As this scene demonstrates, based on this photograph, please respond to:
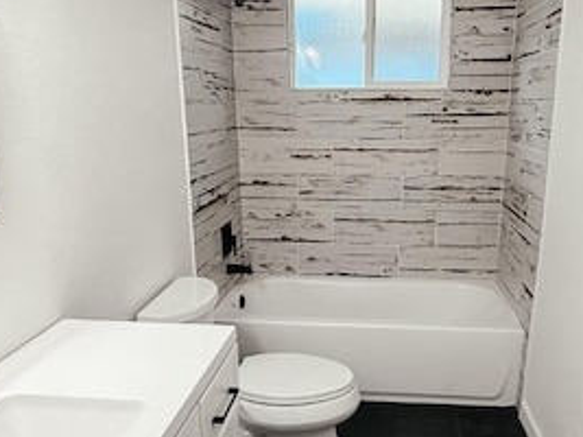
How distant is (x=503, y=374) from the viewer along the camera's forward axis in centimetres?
260

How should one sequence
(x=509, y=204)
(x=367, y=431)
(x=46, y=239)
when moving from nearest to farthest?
(x=46, y=239) < (x=367, y=431) < (x=509, y=204)

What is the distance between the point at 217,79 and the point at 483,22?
1.44 meters

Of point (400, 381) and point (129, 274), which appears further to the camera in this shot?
point (400, 381)

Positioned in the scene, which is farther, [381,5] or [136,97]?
[381,5]

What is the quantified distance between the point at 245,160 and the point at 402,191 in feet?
3.06

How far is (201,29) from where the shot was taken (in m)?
2.80

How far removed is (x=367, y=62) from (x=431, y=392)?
5.96 ft

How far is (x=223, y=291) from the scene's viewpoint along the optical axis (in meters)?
3.07

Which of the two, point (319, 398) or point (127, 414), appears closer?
point (127, 414)

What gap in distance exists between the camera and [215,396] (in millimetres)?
1350

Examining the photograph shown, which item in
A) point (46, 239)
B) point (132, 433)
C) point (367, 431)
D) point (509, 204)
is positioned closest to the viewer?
point (132, 433)

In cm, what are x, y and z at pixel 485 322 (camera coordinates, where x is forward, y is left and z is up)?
(276, -98, -53)

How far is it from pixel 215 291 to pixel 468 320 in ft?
4.89

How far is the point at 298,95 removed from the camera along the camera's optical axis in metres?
3.31

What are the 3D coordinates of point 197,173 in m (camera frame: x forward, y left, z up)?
(2.68, 0.41, 0.19)

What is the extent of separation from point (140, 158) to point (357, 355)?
4.51 ft

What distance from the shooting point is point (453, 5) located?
3091mm

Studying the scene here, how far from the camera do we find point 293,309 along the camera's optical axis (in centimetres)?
338

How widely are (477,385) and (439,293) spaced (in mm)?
725

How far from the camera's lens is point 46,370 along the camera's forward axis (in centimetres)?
131

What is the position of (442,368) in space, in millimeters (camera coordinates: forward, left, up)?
(2659, -732, -726)

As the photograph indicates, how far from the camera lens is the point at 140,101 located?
6.94 feet
